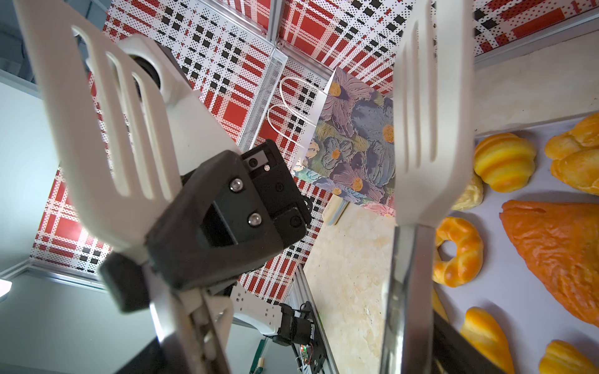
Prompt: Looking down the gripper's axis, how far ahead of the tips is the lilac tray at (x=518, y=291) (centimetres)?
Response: approximately 10.9 cm

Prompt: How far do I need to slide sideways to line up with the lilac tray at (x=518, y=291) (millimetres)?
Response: right 268 mm

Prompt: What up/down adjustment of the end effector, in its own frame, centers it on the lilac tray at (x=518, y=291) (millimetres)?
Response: down 142 mm

